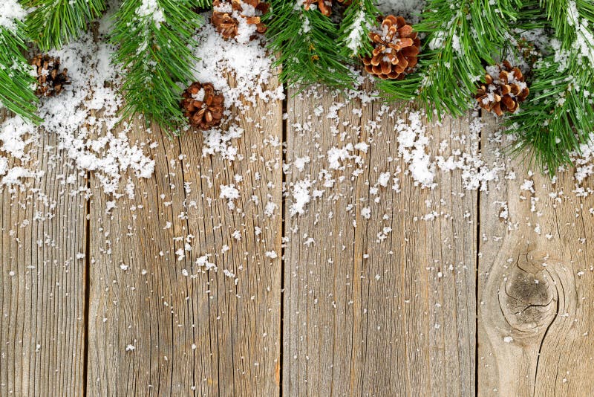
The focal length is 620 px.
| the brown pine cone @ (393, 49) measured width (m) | 0.044 |
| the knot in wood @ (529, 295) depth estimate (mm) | 459 |
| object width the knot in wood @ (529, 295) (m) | 0.044 |
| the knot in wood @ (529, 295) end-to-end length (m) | 0.063 |
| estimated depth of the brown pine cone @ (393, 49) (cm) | 42.6 |
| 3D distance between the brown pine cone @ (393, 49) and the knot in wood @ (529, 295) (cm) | 20.8 |
